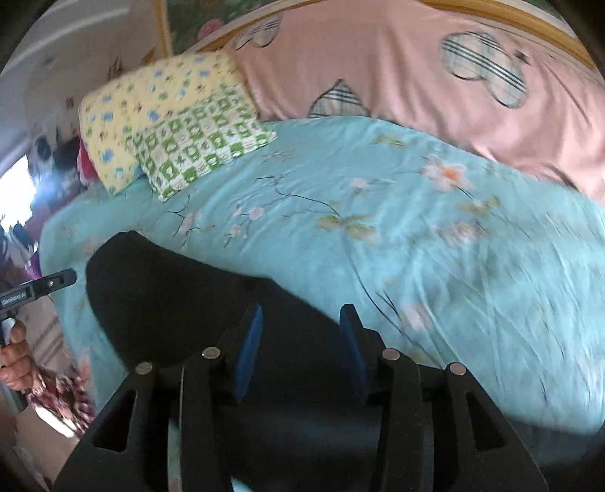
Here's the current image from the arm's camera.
lens-to-spot at (255, 170) distance (cm): 44.2
the spot at (324, 199) distance from viewpoint (cm): 32.6
camera-to-spot at (267, 379) distance (cm): 13.8
the spot at (247, 238) minus the spot at (201, 345) depth (cm): 13.0
the spot at (243, 329) depth value (cm): 9.3
Euclidean distance the spot at (267, 379) to the spot at (201, 345) (cm): 6.1
the spot at (428, 336) camera depth (cm): 15.8
